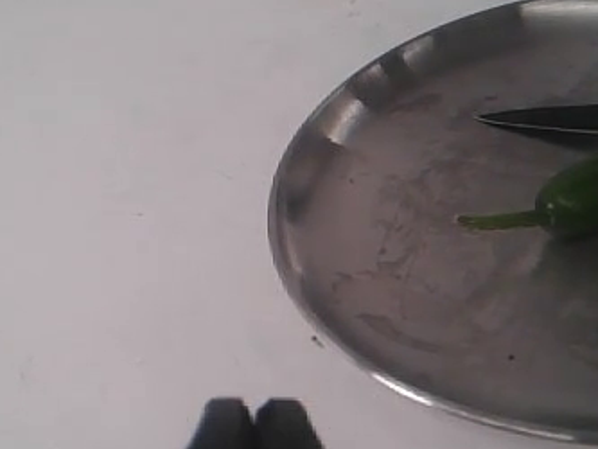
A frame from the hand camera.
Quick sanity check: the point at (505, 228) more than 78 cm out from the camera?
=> Nope.
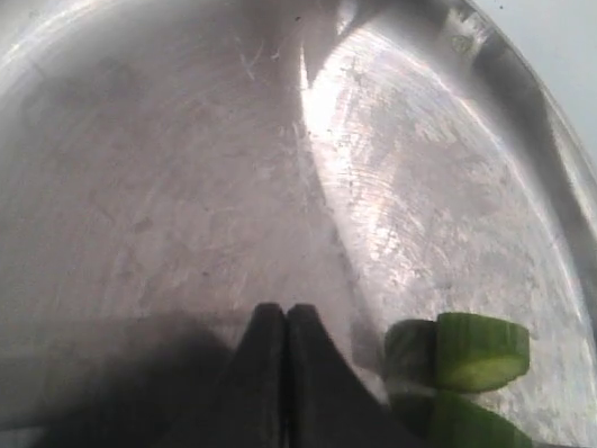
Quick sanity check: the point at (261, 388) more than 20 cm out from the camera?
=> Nope.
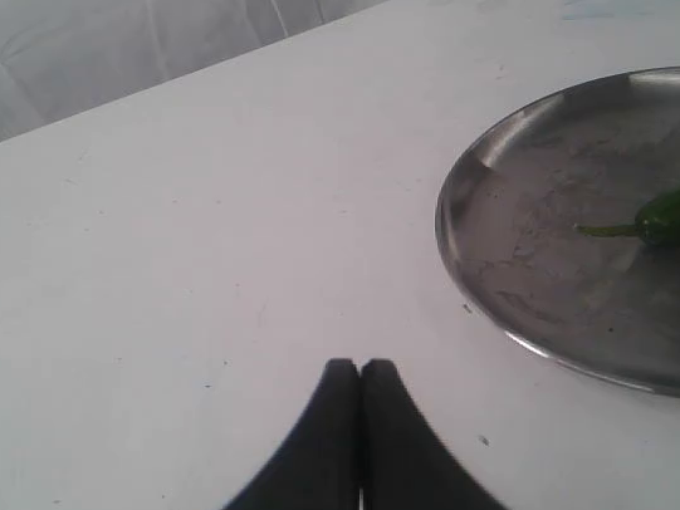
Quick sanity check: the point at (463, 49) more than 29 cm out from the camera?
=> Yep.
